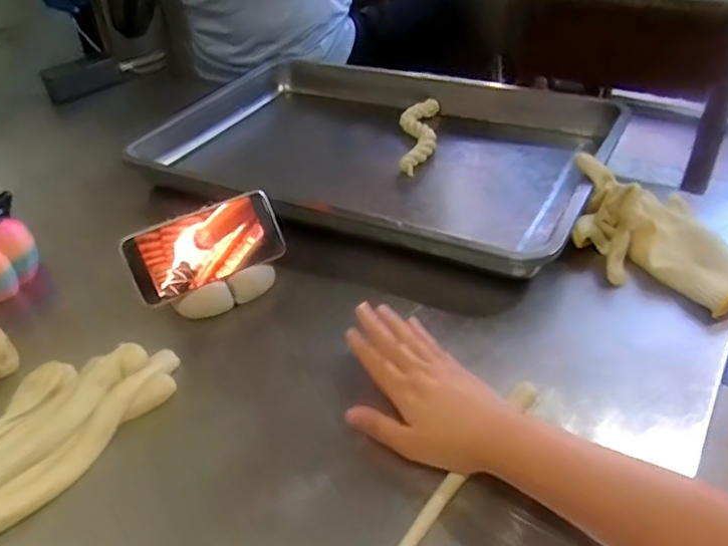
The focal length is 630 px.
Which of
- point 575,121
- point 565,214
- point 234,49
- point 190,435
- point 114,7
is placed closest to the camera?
point 190,435

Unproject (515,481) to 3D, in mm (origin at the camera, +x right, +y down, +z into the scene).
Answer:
(104, 143, 430)

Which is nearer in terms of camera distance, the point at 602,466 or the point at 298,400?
the point at 602,466

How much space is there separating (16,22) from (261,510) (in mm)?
1579

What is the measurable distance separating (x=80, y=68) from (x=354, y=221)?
0.780 m

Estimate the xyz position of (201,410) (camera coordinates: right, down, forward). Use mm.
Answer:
(-135, 113, 520)

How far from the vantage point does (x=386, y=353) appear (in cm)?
52.1

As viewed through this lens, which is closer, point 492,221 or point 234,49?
point 492,221

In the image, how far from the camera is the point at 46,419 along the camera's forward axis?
1.677 ft

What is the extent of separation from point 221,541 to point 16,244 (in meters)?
0.428

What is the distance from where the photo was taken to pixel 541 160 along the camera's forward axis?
0.837 m

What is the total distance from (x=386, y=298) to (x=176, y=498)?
277 millimetres

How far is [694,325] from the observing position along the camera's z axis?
1.912 feet

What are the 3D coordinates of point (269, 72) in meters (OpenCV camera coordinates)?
(-0.156, -0.331, 1.039)

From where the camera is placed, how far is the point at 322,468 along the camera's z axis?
476 mm

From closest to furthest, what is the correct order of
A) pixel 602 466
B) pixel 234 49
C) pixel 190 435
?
pixel 602 466 → pixel 190 435 → pixel 234 49

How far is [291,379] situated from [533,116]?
576mm

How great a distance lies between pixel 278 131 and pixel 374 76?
0.593ft

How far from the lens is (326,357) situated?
53.6 centimetres

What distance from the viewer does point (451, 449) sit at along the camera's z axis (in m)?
0.454

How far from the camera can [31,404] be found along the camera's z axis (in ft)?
1.739

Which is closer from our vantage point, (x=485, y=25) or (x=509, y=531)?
(x=509, y=531)

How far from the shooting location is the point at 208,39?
134.9 centimetres
